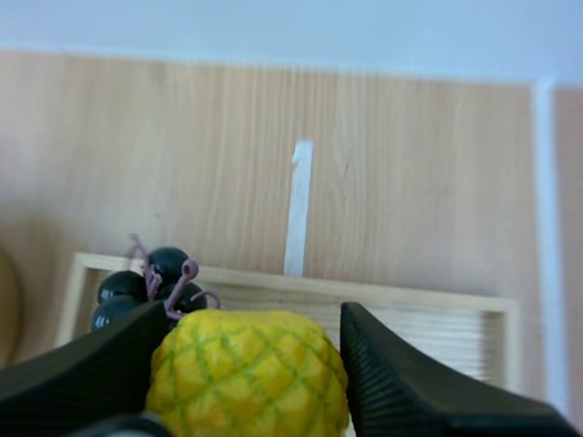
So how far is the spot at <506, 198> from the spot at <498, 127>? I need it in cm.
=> About 5.1 cm apart.
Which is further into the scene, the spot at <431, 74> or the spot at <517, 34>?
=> That's the spot at <431, 74>.
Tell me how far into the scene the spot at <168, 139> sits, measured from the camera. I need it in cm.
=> Estimated at 24.9 cm.
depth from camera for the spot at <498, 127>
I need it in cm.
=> Approximately 24.2 cm.
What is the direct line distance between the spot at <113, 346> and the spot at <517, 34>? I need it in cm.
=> My estimate is 25.8 cm.
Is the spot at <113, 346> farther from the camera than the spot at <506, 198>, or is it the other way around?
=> the spot at <506, 198>
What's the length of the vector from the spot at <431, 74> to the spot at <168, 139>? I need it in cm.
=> It comes to 19.3 cm.
